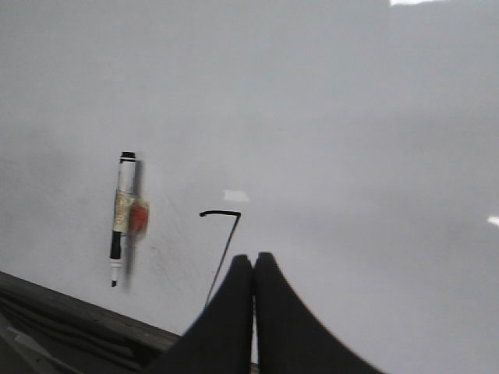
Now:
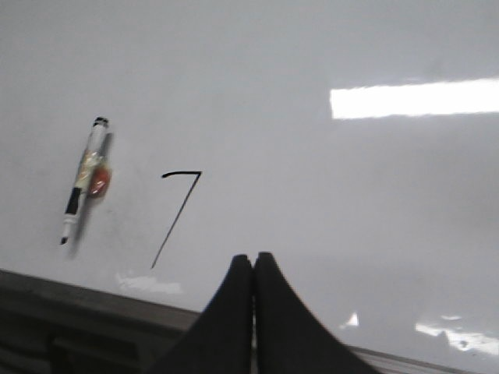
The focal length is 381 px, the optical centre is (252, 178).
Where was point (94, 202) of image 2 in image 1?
[137, 238]
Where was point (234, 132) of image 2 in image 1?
[271, 167]
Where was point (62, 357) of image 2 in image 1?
[139, 344]
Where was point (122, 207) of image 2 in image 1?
[166, 245]
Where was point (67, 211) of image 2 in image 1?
[111, 256]
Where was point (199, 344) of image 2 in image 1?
on the gripper
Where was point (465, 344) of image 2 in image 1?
out of view
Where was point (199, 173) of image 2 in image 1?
[239, 214]
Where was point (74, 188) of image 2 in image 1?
[114, 232]
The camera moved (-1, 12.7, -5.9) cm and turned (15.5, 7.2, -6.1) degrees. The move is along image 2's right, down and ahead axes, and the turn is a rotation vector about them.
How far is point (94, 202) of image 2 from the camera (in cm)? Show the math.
Match in image 1: (137, 238)
Lens distortion: small
Without the rotation = (137, 238) rotated by (-15.5, -7.2, 6.1) degrees = (57, 340)
Parallax in y = 340 - 202 = 138 px
Pixels from centre = 340 - 178 = 162 px
Depth = (focal length × move down - pixels from centre × move ahead) / parallax = (381 × 12.7 - 162 × (-5.9)) / 138 = (4838.7 - (-955.8)) / 138 = 5794.5 / 138 = 42.0 cm
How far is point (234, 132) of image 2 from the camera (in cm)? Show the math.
Match in image 1: (271, 167)
Lens distortion: small
Without the rotation = (271, 167) rotated by (-15.5, -7.2, 6.1) degrees = (218, 271)
Parallax in y = 271 - 132 = 139 px
Pixels from centre = 271 - 178 = 93 px
Depth = (focal length × move down - pixels from centre × move ahead) / parallax = (381 × 12.7 - 93 × (-5.9)) / 139 = (4838.7 - (-548.7)) / 139 = 5387.4 / 139 = 38.8 cm
